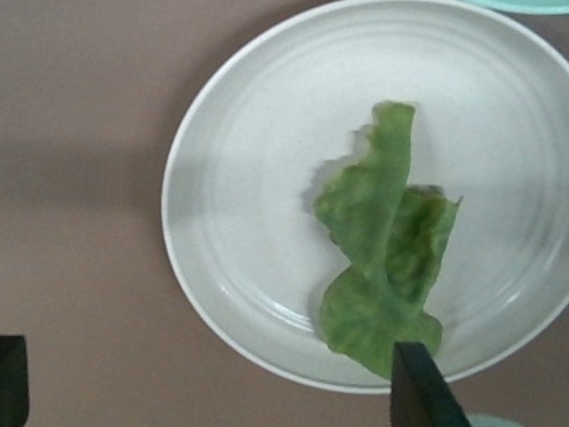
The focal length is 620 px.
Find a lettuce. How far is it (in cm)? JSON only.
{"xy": [389, 224], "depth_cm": 25.8}
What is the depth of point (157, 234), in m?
0.311
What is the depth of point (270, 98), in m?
0.277
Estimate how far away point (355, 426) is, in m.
0.354
